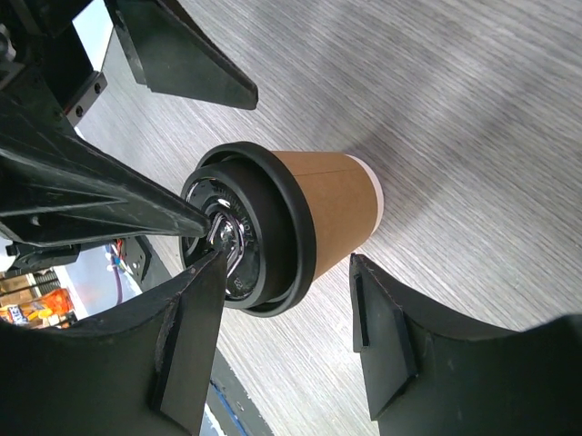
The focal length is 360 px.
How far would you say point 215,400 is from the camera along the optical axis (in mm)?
452

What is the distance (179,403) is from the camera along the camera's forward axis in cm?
8.9

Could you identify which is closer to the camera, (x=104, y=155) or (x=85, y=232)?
(x=104, y=155)

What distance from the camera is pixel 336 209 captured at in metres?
0.170

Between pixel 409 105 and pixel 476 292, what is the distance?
0.358 ft

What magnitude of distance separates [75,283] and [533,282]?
3.104 ft

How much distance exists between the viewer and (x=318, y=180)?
0.169m

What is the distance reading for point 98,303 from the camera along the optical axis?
29.32 inches

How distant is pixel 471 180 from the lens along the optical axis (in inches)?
7.21

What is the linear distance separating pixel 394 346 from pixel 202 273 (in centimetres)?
6.2

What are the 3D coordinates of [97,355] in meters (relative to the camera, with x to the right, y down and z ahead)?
(-0.029, 0.020, 0.052)

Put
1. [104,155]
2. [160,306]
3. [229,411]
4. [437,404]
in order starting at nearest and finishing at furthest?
[437,404] → [160,306] → [104,155] → [229,411]

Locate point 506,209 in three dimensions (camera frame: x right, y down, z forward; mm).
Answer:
(106, -4, 175)

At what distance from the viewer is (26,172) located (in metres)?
0.131

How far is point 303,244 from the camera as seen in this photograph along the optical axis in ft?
0.484

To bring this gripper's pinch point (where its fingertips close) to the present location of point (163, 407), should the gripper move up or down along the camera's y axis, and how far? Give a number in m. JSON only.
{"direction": "down", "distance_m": 0.024}

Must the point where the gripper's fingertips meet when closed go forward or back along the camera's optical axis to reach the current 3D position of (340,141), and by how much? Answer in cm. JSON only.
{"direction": "forward", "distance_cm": 8.4}

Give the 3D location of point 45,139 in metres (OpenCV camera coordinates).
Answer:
(-0.084, -0.027, 0.120)

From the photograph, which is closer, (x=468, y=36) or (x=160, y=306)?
(x=160, y=306)

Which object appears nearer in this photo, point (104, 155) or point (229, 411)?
point (104, 155)

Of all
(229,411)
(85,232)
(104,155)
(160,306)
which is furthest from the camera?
(229,411)

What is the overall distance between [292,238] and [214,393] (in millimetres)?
382

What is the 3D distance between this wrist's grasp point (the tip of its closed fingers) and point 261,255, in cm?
1.0

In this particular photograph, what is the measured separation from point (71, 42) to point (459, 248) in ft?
0.759

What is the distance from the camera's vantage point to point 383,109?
208 millimetres

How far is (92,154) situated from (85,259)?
71.3 centimetres

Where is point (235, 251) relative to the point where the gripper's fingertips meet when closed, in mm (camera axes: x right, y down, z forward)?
(-23, -3, 11)
